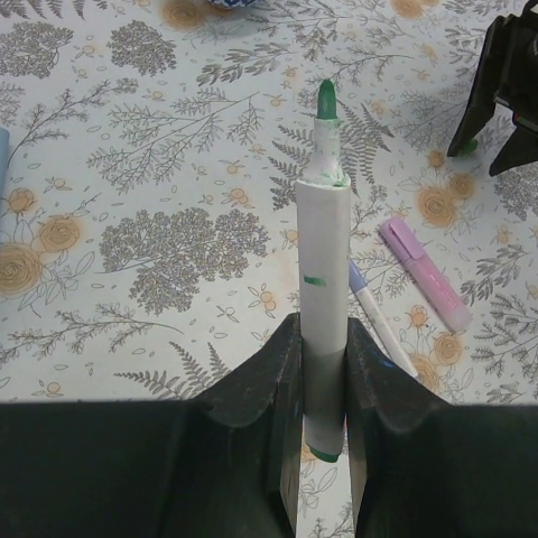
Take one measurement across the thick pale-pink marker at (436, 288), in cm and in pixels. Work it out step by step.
Actual size ≈ 12.0 cm
Edge pixels: (387, 220), (465, 328)
Size in pixels = √((465 - 387)² + (328 - 220)²) = 133 px
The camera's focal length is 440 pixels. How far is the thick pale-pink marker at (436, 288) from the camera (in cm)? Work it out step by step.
Distance = focal length × actual size / size in pixels = 440 × 12.0 / 133 = 39.7 cm
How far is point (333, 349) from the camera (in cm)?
11.6
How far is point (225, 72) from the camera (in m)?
0.42
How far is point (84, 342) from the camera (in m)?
0.32
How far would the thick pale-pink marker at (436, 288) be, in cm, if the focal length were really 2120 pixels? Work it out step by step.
Distance = focal length × actual size / size in pixels = 2120 × 12.0 / 133 = 191.3 cm
